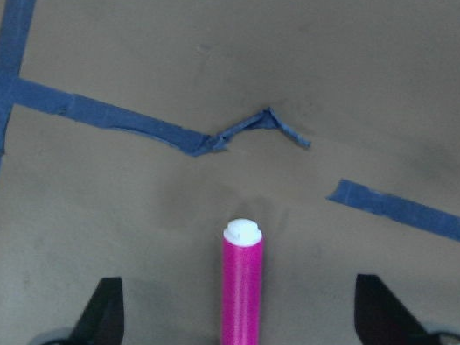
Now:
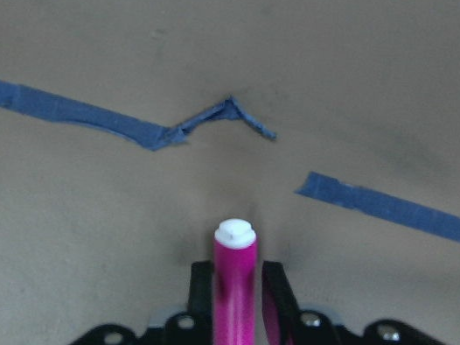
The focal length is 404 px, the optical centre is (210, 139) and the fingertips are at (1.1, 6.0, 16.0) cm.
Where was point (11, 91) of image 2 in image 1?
[67, 100]
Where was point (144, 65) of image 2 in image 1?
[189, 77]
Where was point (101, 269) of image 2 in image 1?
[141, 267]
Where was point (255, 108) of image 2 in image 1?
[291, 118]
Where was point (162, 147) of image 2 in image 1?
[202, 153]
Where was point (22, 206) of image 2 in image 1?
[72, 206]
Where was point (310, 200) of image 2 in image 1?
[341, 206]
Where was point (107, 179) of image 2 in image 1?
[150, 182]
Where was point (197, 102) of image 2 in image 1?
[237, 112]
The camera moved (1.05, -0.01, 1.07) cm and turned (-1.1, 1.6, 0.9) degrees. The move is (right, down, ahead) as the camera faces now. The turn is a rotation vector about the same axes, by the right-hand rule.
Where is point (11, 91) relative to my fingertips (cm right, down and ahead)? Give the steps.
Match in image 1: (67, 100)
Lens distortion: small
With the camera's turn undone = (67, 100) rotated by (1.1, -1.6, -0.9) degrees = (53, 94)
Parallax in x = 53 - 11 = 42 px
Pixels from centre = 53 - 210 = -157 px
Depth = (focal length × move right - pixels from centre × move ahead) / parallax = (404 × 1.05 - (-157) × 1.07) / 42 = (424.2 - (-167.99)) / 42 = 592.19 / 42 = 14.1 cm
Right of the camera = (x - centre x) × depth / focal length = (11 - 210) × 14.1 / 404 = -6.9 cm
Down from the camera = (y - centre y) × depth / focal length = (91 - 139) × 14.1 / 404 = -1.7 cm
From the fingertips = (right, down, depth) - fingertips = (-6.9, -1.7, 14.1) - (1.1, 6.0, 16.0) = (-8.0, -7.7, -1.9) cm
Between the fingers? no
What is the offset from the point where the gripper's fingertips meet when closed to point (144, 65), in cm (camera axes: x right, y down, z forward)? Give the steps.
Match in image 1: (189, 77)
Lens distortion: small
With the camera's turn undone = (189, 77) rotated by (1.1, -1.6, -0.9) degrees = (177, 69)
Parallax in x = 177 - 144 = 33 px
Pixels from centre = 177 - 210 = -33 px
Depth = (focal length × move right - pixels from centre × move ahead) / parallax = (404 × 1.05 - (-33) × 1.07) / 33 = (424.2 - (-35.31)) / 33 = 459.51 / 33 = 13.9 cm
Right of the camera = (x - centre x) × depth / focal length = (144 - 210) × 13.9 / 404 = -2.3 cm
Down from the camera = (y - centre y) × depth / focal length = (65 - 139) × 13.9 / 404 = -2.5 cm
From the fingertips = (right, down, depth) - fingertips = (-2.3, -2.5, 13.9) - (1.1, 6.0, 16.0) = (-3.4, -8.5, -2.1) cm
Between the fingers? no
